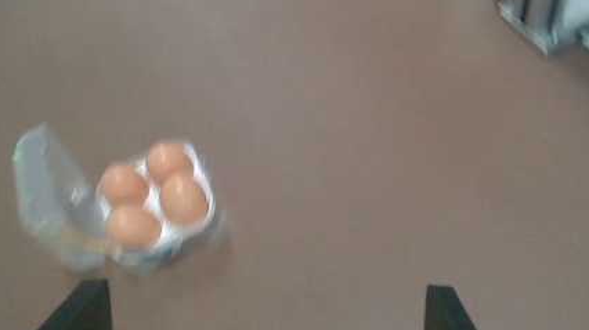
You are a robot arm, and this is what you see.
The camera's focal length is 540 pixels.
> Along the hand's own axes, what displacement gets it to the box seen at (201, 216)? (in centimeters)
7.9 cm to the left, 7.5 cm down, 29.6 cm forward
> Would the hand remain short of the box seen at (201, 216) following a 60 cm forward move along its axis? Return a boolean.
false
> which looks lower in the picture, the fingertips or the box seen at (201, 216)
the fingertips
